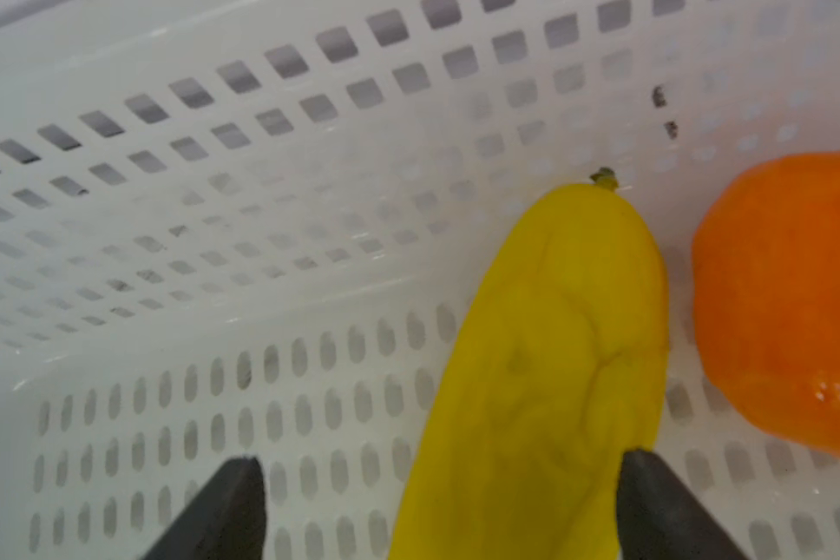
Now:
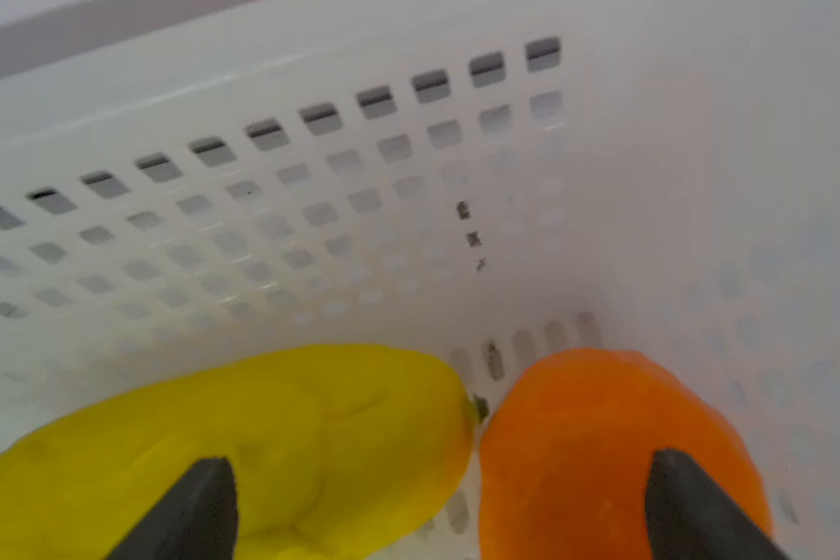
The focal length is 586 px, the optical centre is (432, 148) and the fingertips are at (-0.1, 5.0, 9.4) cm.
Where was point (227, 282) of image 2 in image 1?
[419, 169]
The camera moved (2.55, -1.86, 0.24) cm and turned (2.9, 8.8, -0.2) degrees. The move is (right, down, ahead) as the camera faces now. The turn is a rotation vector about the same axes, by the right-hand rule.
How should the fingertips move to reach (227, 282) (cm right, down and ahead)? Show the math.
Match in image 1: (419, 169)
Lens distortion: small
With the camera's turn undone = (419, 169) rotated by (-2.9, -8.8, 0.2) degrees = (328, 199)
Parallax in x = 328 - 227 = 101 px
Pixels from centre = 328 - 432 = -104 px
Depth = (focal length × move right - pixels from centre × move ahead) / parallax = (586 × 2.55 - (-104) × 0.24) / 101 = (1494.3 - (-24.96)) / 101 = 1519.26 / 101 = 15.0 cm
Right of the camera ≈ -5.3 cm
Down from the camera ≈ 3.2 cm
From the fingertips = (right, down, depth) - fingertips = (-5.3, 3.2, 15.0) - (-0.1, 5.0, 9.4) = (-5.2, -1.8, 5.6) cm
Between the fingers? no
